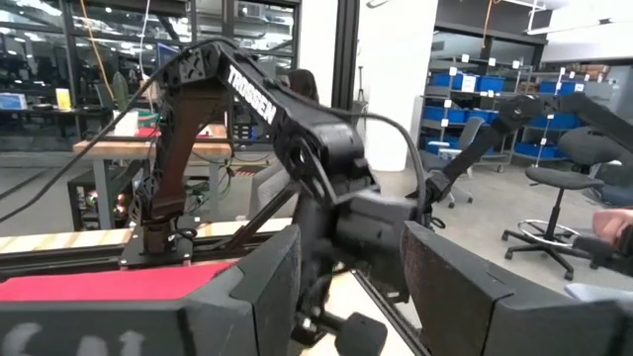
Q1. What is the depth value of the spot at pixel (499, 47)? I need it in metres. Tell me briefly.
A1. Close to 5.22 m.

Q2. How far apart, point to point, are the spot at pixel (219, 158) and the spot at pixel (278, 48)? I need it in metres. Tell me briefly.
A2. 3.43 m

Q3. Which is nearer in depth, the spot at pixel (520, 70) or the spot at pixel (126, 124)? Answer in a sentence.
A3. The spot at pixel (126, 124) is closest.

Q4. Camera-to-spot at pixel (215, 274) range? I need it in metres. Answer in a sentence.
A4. The spot at pixel (215, 274) sits about 0.58 m away.

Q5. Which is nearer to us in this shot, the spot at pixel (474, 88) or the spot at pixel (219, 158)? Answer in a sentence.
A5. The spot at pixel (219, 158) is closest.

